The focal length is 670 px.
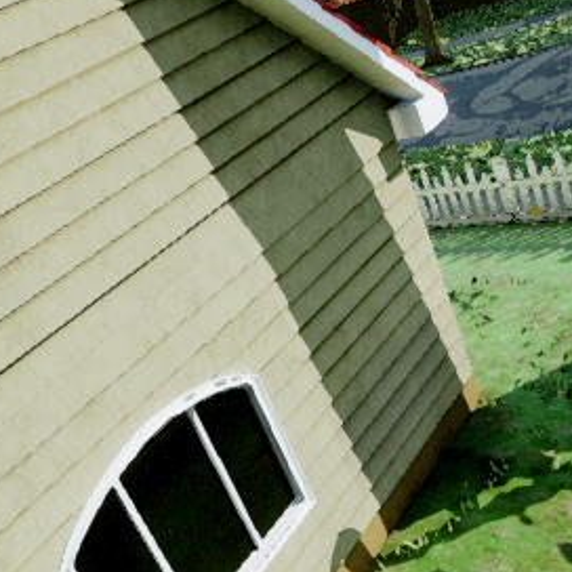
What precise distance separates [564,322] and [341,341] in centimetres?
378

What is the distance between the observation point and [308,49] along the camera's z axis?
18.4 feet

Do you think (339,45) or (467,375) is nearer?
(339,45)

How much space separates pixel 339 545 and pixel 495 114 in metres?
13.6

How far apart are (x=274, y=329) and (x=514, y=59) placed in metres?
18.5

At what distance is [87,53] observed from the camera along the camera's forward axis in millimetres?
4018

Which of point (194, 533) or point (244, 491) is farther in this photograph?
point (244, 491)

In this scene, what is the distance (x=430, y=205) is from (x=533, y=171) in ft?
9.01

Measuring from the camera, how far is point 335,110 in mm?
5867

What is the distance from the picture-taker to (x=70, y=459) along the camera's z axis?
3.94 meters

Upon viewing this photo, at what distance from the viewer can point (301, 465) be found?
554 cm

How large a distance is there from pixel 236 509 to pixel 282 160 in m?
2.71

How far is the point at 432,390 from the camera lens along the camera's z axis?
23.0ft

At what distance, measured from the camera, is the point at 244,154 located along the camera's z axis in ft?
16.6

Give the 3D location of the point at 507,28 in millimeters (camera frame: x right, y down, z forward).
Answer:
(7426, -8909, 24404)

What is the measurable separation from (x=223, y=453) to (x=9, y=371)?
1.86 m

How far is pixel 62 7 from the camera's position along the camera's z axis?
3888 millimetres

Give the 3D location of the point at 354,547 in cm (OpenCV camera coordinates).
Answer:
(55, 229, 611)

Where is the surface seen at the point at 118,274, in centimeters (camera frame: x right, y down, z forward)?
(-109, -8, 421)

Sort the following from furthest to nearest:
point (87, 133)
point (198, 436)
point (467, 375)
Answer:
point (467, 375) > point (198, 436) > point (87, 133)

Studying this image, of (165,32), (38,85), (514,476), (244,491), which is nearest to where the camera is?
(38,85)

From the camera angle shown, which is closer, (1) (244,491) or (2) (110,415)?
(2) (110,415)

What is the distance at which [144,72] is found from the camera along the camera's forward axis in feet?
14.3
